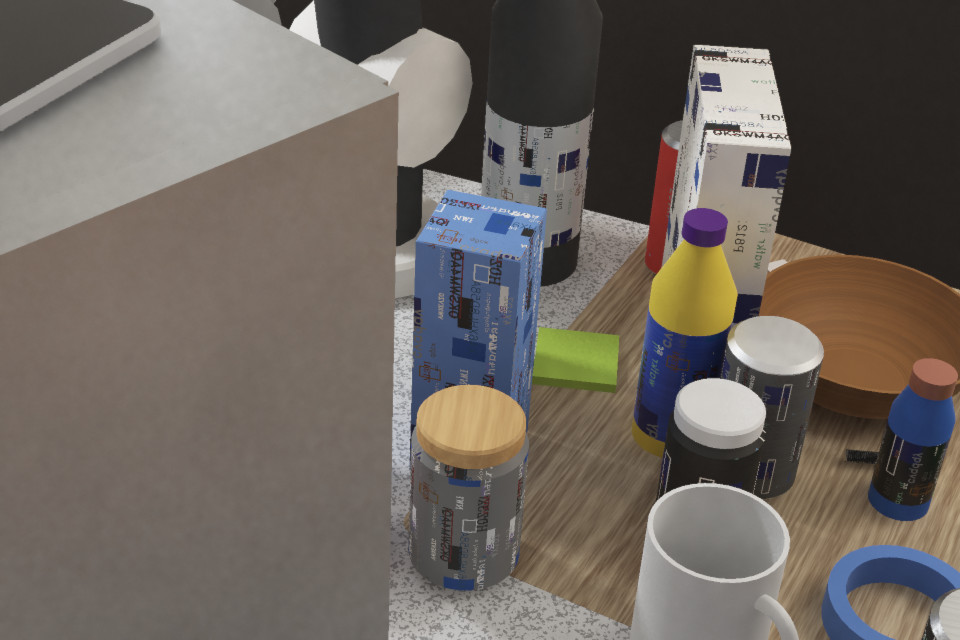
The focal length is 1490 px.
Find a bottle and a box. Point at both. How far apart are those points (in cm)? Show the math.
Bottle: pixel (915, 442), depth ≈ 102.3 cm
Box: pixel (477, 298), depth ≈ 97.8 cm
Difference across the image ≈ 31.6 cm
Depth difference = 102.3 - 97.8 = 4.5 cm
Total distance = √(difference across the image² + depth difference²) = √(31.6² + 4.5²) = 31.9 cm
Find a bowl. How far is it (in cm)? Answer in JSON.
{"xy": [866, 325], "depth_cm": 123.3}
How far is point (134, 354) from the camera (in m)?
0.46
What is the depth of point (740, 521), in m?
0.92
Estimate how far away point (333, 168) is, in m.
0.49
